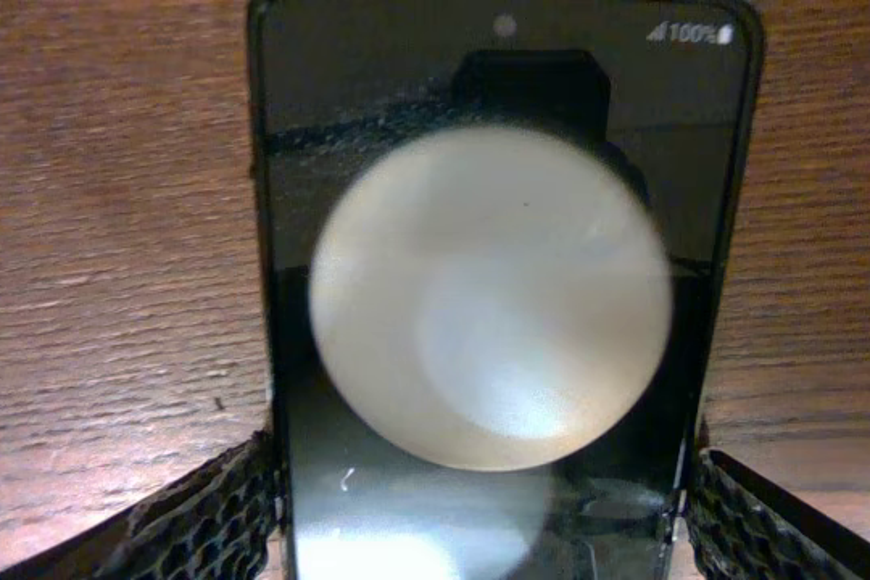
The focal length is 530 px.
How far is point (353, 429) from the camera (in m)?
0.095
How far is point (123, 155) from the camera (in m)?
0.085
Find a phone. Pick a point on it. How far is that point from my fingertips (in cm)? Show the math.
Where the fingertips would meet: pixel (487, 476), depth ≈ 9.5 cm
Phone: pixel (625, 78), depth ≈ 8.0 cm
Forward = object depth − fingertip depth = 8.0 − 9.5 = -1.5 cm
Right of the fingertips ≈ 2.1 cm
Down from the fingertips ≈ -6.7 cm
Straight-line distance = √(forward² + right² + down²) = √((-1.5)² + 2.1² + (-6.7)²) = 7.2 cm
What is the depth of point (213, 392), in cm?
9.6
